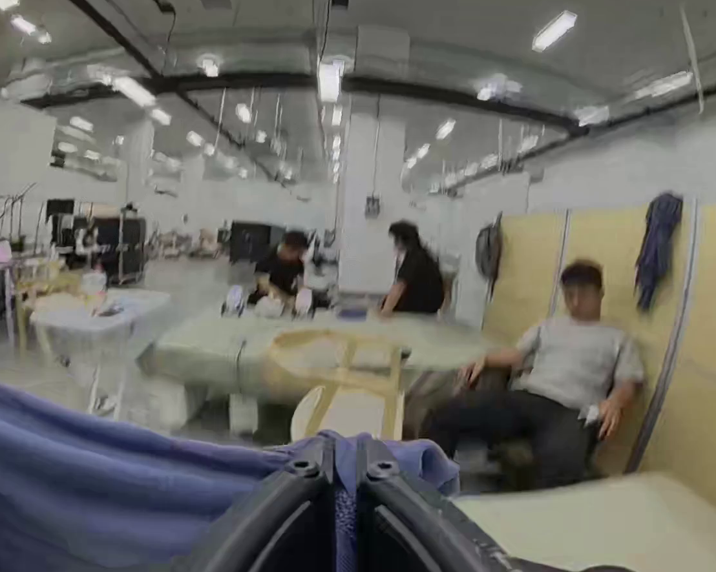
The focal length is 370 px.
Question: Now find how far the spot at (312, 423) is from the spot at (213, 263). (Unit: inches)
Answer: 269.8 inches

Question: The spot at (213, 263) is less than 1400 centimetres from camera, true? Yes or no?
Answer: Yes

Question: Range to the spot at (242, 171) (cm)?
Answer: 708.8 centimetres

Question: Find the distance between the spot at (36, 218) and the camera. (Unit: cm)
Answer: 370.5 centimetres

